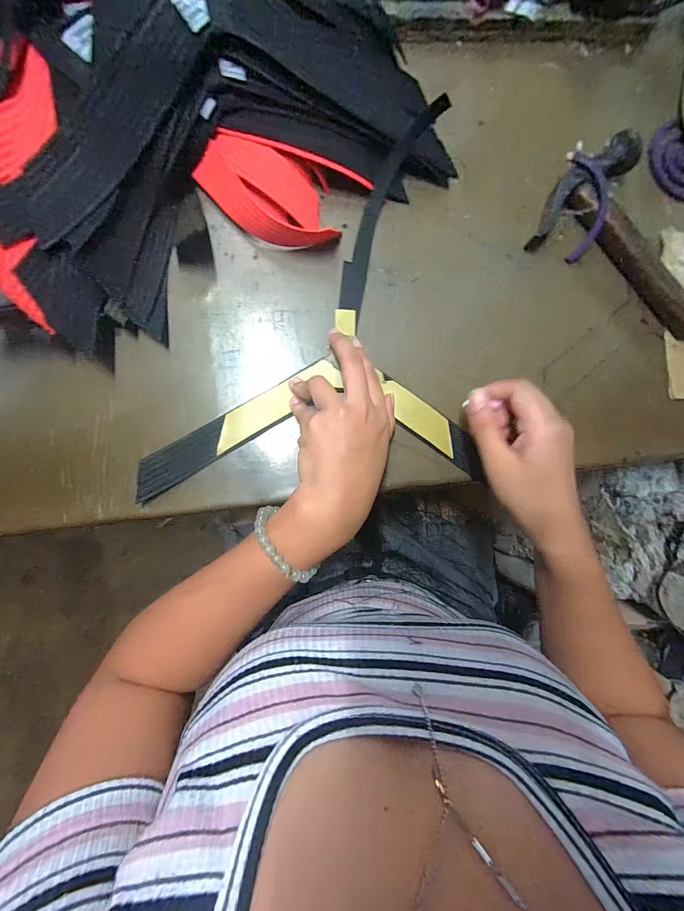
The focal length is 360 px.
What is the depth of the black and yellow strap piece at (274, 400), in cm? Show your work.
Opposite edges: (444, 93), (446, 459)
Physical size ≈ 31.9 cm
Apparent size = √((446 - 444)² + (459 - 93)²) = 366 px
Depth = focal length · physical size / apparent size = 360 · 31.9 / 366 = 31.4 cm
